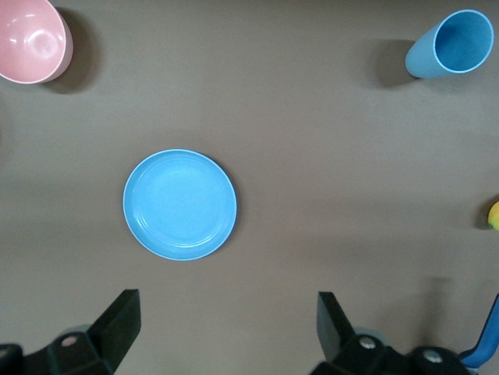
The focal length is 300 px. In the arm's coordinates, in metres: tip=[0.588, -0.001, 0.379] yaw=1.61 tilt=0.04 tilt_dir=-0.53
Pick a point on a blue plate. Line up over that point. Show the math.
Blue plate: pixel (179, 197)
Spot straight below the gripper: (248, 189)
Gap right in the image ≈ -0.123 m
Gap up in the image ≈ -0.012 m
Image right, in the arm's axes = (cos(yaw), sin(yaw)) = (cos(1.61), sin(1.61)) = (-0.039, 0.999)
Image up, in the arm's axes = (-sin(yaw), cos(yaw)) = (-0.999, -0.039)
Move = gap right × image right + gap up × image up = -0.123 × (-0.039, 0.999) + (-0.012) × (-0.999, -0.039) = (0.017, -0.122) m
Target = tip + move = (0.588, -0.001) + (0.017, -0.122) = (0.605, -0.123) m
Distance to move = √(0.017² + (-0.122)²) = 0.123 m
Lined up before moving (within 0.02 m)? 0.123 ≥ 0.02, so no
